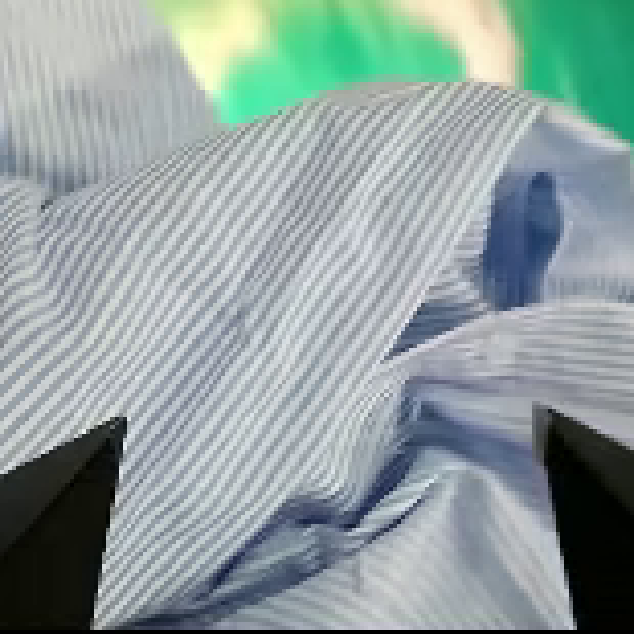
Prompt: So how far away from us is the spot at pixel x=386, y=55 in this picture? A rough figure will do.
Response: 36 centimeters

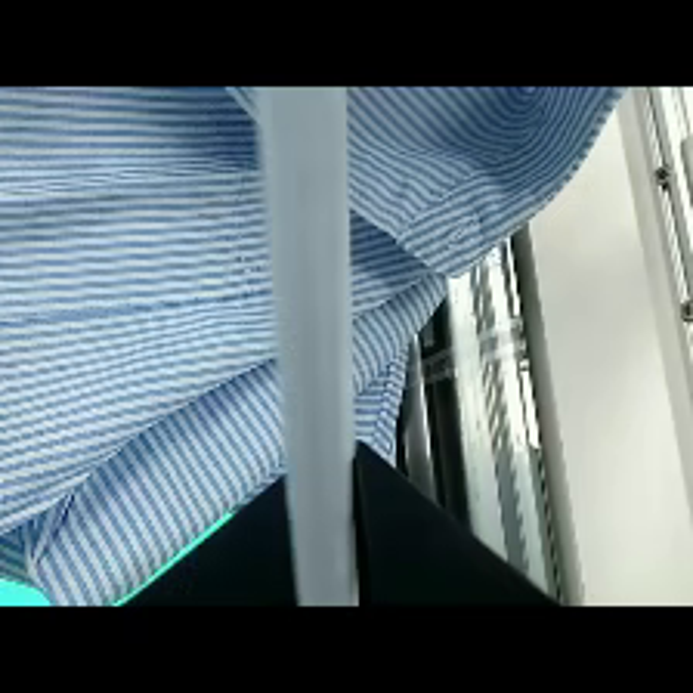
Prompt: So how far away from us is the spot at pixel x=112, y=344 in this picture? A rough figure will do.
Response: 24 centimeters

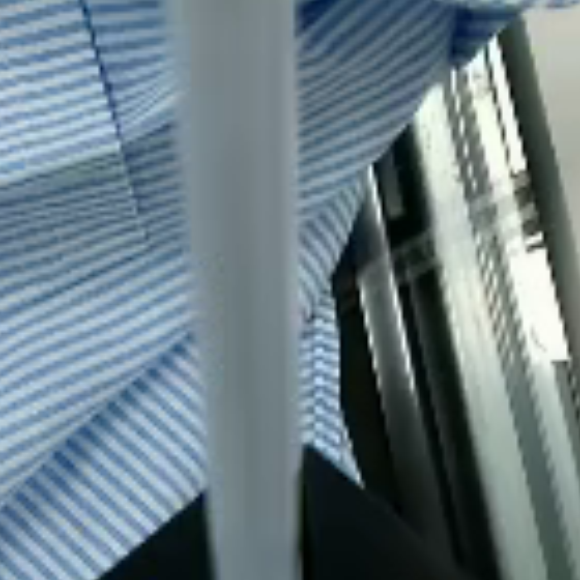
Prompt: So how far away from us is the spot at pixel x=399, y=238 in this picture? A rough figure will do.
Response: 30 centimeters

